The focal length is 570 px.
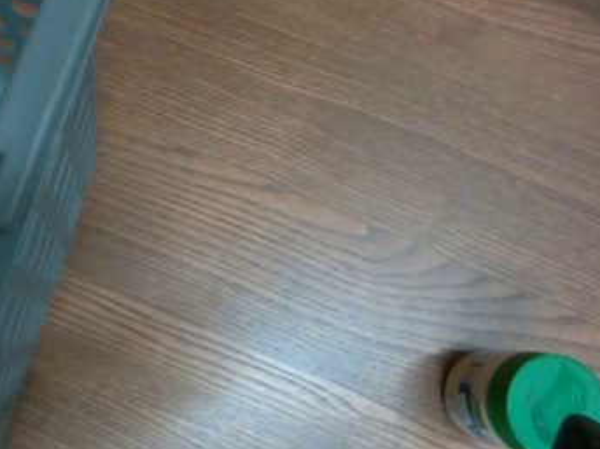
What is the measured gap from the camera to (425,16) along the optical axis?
50.6cm

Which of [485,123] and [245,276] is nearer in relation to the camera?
[245,276]

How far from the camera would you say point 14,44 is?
35.2 centimetres

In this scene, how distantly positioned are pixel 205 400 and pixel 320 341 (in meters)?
0.10

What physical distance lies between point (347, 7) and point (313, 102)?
0.09 metres

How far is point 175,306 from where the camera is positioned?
0.41 metres

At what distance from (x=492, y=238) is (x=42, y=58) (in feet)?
1.31

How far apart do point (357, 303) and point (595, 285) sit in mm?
195

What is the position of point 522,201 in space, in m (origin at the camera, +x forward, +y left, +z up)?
(0.489, -0.175, 0.017)

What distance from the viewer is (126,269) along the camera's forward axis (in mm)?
407

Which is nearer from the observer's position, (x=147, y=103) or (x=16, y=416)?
(x=16, y=416)

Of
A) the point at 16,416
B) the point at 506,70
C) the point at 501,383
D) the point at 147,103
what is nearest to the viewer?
the point at 501,383

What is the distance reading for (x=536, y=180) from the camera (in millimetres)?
496

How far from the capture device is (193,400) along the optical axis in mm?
399

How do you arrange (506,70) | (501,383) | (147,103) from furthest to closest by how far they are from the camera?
1. (506,70)
2. (147,103)
3. (501,383)

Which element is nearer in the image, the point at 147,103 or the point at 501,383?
the point at 501,383

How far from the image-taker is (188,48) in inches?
17.88

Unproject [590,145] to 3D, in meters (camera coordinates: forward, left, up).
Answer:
(0.513, -0.236, 0.064)

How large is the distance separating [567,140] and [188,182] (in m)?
0.32

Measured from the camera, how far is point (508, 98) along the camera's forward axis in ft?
1.66

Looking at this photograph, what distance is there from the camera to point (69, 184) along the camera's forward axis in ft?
1.02

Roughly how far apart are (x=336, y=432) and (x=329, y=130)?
232 mm

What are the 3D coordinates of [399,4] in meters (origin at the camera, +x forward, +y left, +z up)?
(0.504, -0.081, 0.185)
